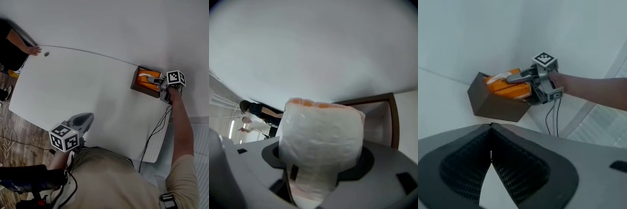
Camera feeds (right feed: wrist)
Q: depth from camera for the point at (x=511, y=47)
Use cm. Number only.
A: 57.1
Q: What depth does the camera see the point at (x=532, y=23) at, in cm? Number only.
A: 53.9
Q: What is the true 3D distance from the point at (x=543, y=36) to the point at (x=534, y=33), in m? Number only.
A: 0.059
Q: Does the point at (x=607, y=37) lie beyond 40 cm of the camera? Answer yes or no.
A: Yes
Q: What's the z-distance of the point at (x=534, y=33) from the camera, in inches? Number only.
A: 22.8
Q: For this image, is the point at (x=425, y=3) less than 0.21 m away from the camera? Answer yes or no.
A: No
